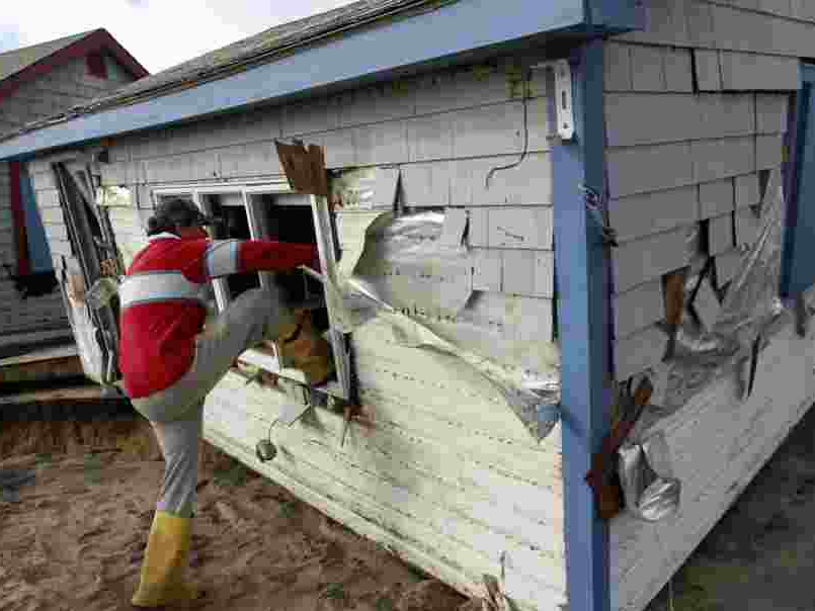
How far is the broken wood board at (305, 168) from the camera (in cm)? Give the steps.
Edge pixels: (301, 140), (301, 194)
True span: about 29.4 cm
Apparent span = 194 - 140 = 54 px
Focal length: about 600 px
Depth = focal length * true span / apparent span = 600 * 29.4 / 54 = 326.7 cm
